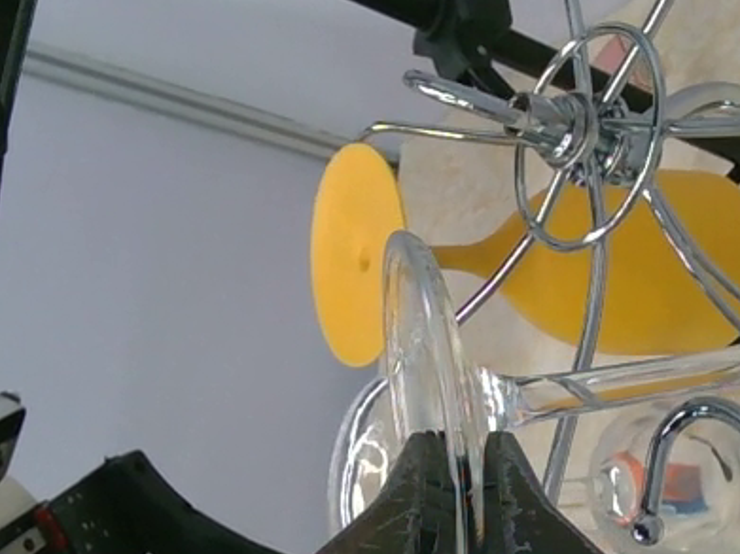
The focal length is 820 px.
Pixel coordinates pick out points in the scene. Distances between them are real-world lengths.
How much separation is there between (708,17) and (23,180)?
2.339ft

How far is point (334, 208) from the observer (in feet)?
0.97

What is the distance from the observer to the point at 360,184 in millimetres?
279

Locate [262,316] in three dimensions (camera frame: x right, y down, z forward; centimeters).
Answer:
(-12.7, 5.0, 102.6)

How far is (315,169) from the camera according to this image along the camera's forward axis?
109.0 centimetres

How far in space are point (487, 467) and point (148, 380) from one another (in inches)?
34.80

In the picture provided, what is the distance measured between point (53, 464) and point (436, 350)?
840mm

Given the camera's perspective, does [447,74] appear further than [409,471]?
Yes

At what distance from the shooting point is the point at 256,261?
3.399ft

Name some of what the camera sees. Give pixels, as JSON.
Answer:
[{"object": "wine glass rack", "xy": [589, 127]}]

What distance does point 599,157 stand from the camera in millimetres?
200

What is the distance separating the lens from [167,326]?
3.205ft

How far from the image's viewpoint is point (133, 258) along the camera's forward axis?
3.199 ft

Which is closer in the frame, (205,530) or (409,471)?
(409,471)

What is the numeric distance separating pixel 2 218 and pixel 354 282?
744 mm

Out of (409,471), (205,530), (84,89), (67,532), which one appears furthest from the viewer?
(84,89)

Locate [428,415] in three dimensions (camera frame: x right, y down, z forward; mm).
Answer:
(12, 26, 155)

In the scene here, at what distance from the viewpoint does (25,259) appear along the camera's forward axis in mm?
927
